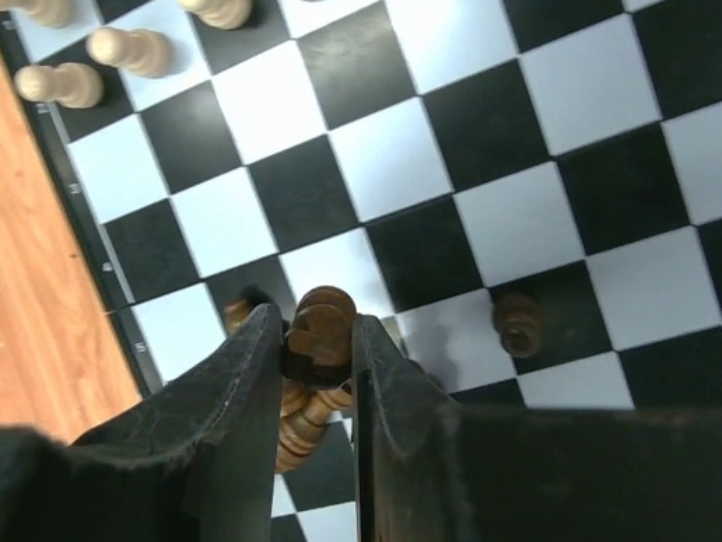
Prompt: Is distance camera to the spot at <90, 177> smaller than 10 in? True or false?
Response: true

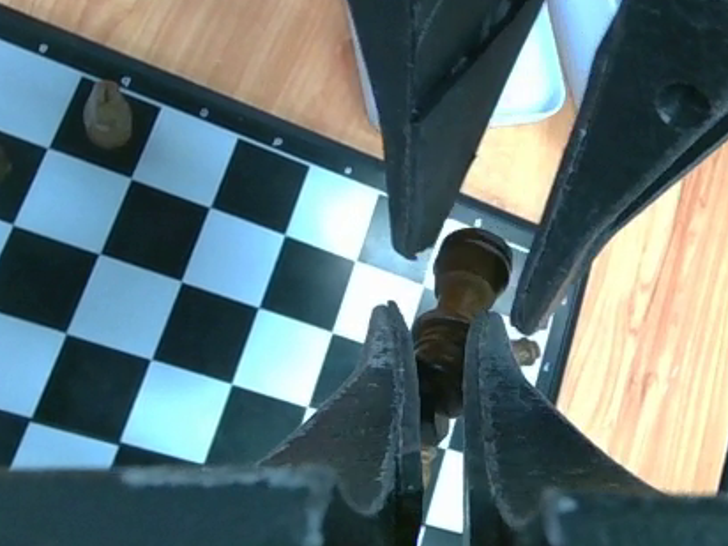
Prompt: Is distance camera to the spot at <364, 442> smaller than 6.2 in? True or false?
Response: true

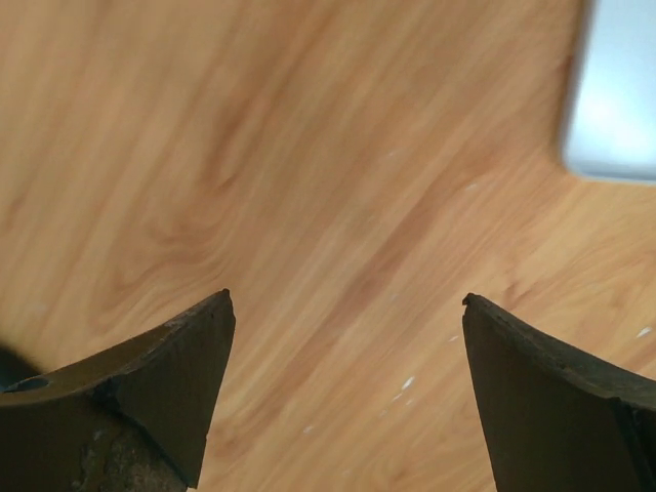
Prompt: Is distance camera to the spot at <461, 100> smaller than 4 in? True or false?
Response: false

